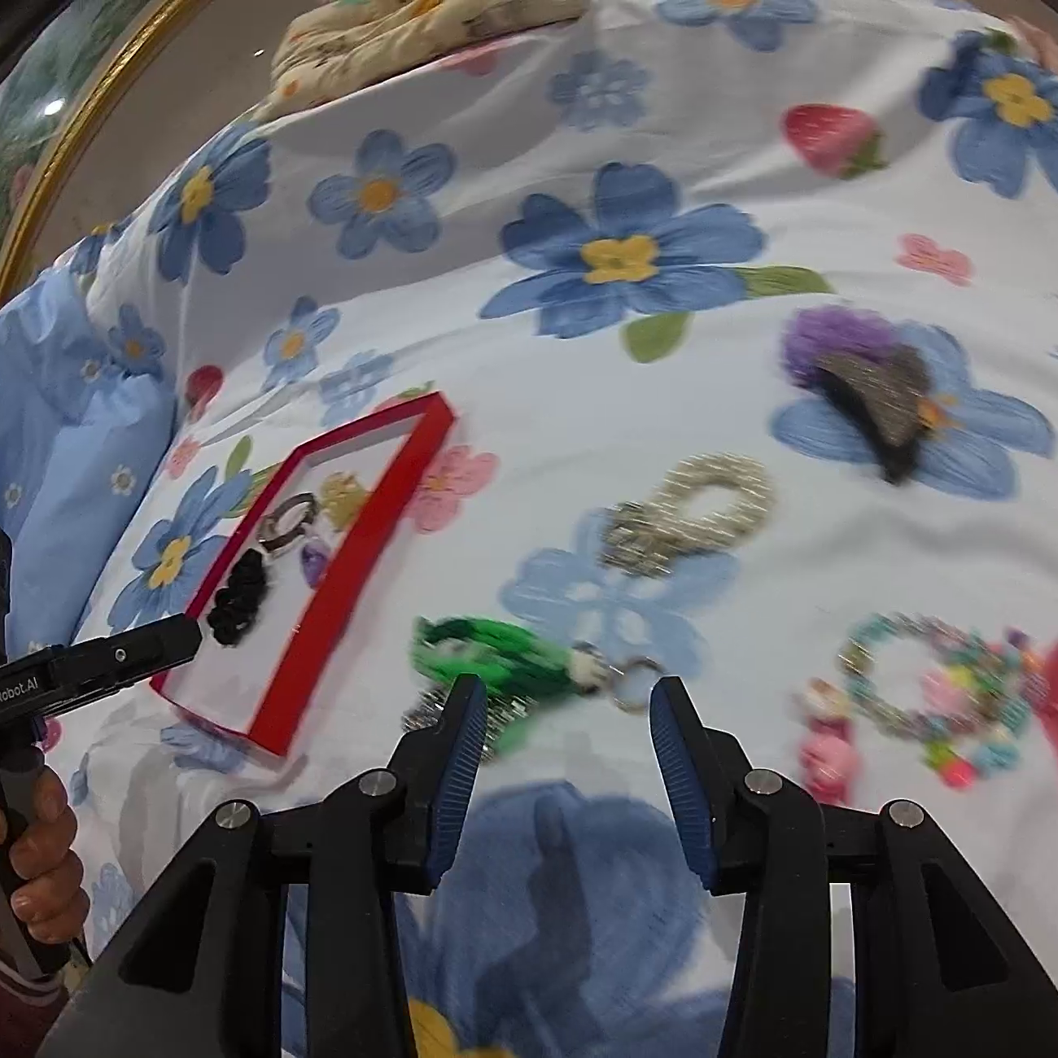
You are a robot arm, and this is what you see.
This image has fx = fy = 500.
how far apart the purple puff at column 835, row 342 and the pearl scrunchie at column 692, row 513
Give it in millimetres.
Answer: I get 148mm.
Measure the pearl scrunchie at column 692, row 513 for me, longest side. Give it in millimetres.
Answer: I make the pearl scrunchie at column 692, row 513 about 91mm.
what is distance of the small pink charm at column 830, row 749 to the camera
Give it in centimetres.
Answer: I'd estimate 14.1cm.
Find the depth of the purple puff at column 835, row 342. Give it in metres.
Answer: Roughly 0.248m.
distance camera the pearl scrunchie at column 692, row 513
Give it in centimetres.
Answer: Looks like 23.7cm.
